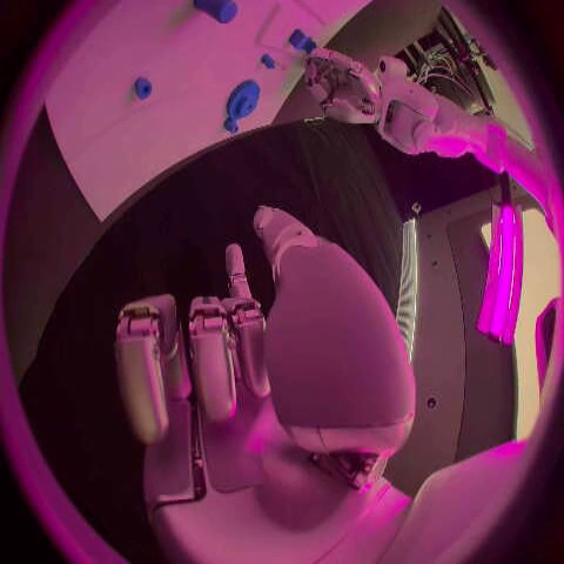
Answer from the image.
What's the z-distance of the spot at pixel column 403, row 243 from the camera in m? No need to be exact.
=> Around 1.85 m.
Which is the closer of the two, the spot at pixel column 189, row 119 or the spot at pixel column 174, row 160?
=> Going with the spot at pixel column 189, row 119.
is the spot at pixel column 408, row 303 more distant from the lens than the spot at pixel column 413, row 330
Answer yes or no.
=> yes
Where along the depth axis is the spot at pixel column 181, row 150, counting from the camera in m? No need to be exact.
=> I'd say 0.18 m.
For the log: distance between the spot at pixel column 181, row 150 and the spot at pixel column 152, row 150 in m? No need to be exact.
=> I get 0.06 m.
